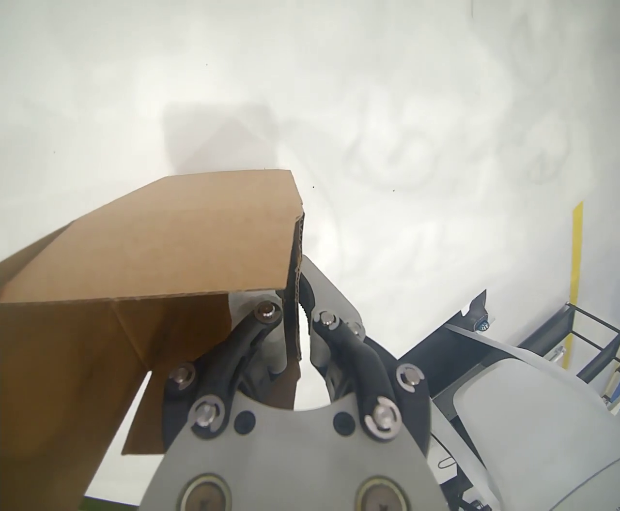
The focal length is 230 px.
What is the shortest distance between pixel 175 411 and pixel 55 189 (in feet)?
0.513

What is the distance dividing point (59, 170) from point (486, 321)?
3.350ft

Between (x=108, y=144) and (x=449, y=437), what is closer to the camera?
(x=108, y=144)

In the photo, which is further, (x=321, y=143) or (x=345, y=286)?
(x=345, y=286)

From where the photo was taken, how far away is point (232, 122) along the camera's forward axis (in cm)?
14.3

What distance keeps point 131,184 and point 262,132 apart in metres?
0.090

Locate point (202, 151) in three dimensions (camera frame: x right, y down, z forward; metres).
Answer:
(-0.060, -0.069, 0.145)

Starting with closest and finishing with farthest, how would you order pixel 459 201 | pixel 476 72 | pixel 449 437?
pixel 476 72
pixel 459 201
pixel 449 437

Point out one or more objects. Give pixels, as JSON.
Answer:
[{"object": "carton", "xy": [160, 242]}]

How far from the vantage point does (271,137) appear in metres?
0.153

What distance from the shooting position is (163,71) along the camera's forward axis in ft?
0.403

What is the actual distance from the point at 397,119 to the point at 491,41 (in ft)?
0.344

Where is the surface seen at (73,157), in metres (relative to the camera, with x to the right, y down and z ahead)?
(-0.130, -0.060, 0.126)

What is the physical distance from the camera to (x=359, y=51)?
145 mm

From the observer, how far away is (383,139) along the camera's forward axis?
0.577 ft

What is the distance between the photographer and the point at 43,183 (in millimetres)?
127

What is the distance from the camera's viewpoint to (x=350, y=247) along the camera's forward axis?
20.9cm

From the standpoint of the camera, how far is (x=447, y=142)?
0.630ft
